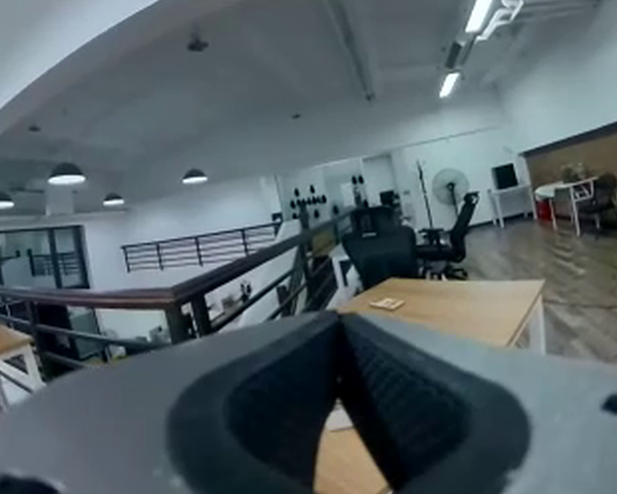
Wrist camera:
1. Distance of the dark railing at (176, 295) from the lens?
3.7 feet
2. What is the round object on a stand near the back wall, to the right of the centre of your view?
A standing fan
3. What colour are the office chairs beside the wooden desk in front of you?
Black
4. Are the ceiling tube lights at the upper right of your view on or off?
The tube lights are switched on.
5. How far does the wooden table at (460, 307) lie from the point of view of this shot?
3.5 feet
